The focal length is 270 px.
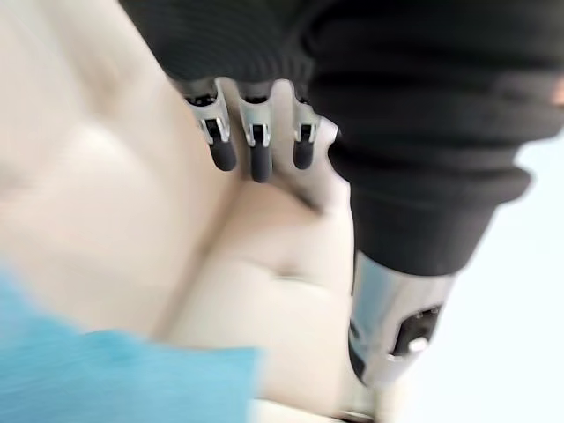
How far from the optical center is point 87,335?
0.431ft

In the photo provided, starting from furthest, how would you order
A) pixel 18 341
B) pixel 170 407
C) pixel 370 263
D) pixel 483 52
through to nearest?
pixel 170 407 > pixel 18 341 > pixel 370 263 > pixel 483 52

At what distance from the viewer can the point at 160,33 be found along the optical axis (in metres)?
0.07

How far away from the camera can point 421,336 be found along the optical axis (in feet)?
0.25

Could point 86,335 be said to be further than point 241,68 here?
Yes

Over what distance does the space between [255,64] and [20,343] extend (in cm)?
14.0

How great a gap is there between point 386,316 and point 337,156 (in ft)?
0.15

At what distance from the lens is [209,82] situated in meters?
0.10

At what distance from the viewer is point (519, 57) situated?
0.04 metres

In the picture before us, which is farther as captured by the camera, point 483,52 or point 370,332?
point 370,332

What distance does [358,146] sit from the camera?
0.06 meters

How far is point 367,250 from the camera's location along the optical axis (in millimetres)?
71

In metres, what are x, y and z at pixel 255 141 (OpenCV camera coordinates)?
(-0.022, -0.049, 0.168)

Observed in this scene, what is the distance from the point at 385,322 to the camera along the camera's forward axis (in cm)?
7.5

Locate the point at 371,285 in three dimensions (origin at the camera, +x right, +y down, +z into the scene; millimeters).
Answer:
(23, 19, 74)

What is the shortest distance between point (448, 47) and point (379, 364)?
84 millimetres

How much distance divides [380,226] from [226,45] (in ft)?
0.19

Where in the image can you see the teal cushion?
(107,388)
